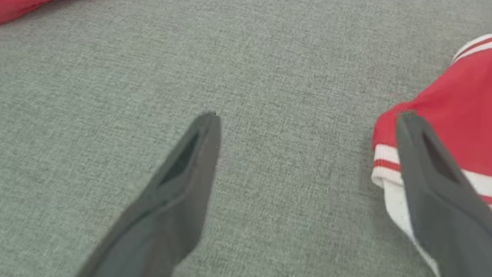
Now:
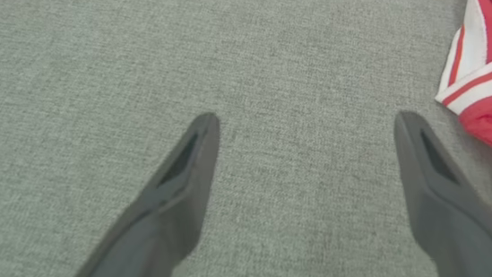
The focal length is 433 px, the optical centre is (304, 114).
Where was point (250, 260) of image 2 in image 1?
out of view
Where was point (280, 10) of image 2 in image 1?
[368, 46]
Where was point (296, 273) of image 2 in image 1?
out of view
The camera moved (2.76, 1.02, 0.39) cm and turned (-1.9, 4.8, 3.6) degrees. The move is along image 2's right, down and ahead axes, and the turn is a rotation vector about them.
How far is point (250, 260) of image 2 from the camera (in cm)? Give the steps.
Same point in image 1: out of view, so can't triangulate
Depth ≈ 15.7 cm
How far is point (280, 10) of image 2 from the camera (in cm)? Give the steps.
Same point in image 1: (368, 46)
Lens distortion: small
Without the rotation = (368, 46) rotated by (1.9, -4.8, -3.6) degrees = (327, 29)
Parallax in x = 327 - 280 = 47 px
Pixels from centre = 327 - 304 = 23 px
Depth = (focal length * move right - pixels from centre * move ahead) / parallax = (433 * 2.76 - 23 * 0.39) / 47 = (1195.08 - 8.97) / 47 = 1186.11 / 47 = 25.2 cm
